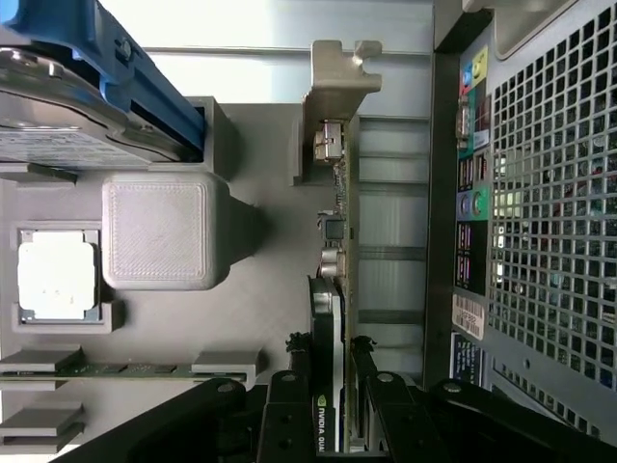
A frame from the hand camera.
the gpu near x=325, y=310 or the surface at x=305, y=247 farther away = the surface at x=305, y=247
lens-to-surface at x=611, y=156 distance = 0.108 meters
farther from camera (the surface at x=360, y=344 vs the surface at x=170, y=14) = the surface at x=170, y=14
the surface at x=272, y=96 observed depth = 0.233 meters
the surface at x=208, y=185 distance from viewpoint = 0.091 meters
